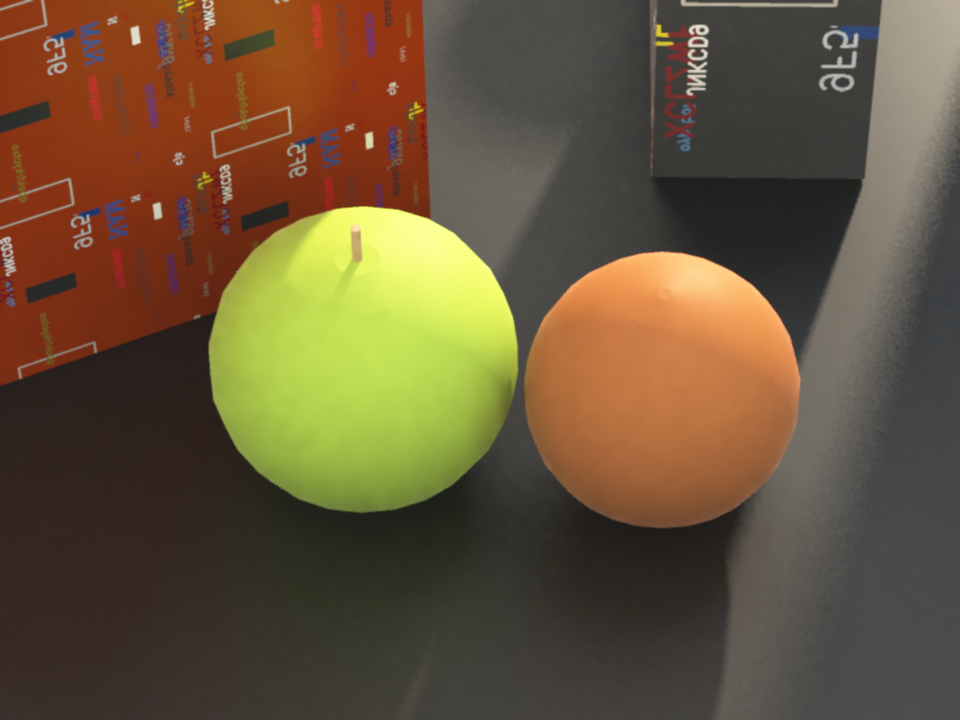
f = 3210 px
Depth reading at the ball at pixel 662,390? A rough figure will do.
745 mm.

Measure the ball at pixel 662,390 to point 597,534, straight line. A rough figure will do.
60 mm.

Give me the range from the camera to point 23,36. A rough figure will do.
752 mm.

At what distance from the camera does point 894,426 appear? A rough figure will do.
814 mm.

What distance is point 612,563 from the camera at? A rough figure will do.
785 mm.

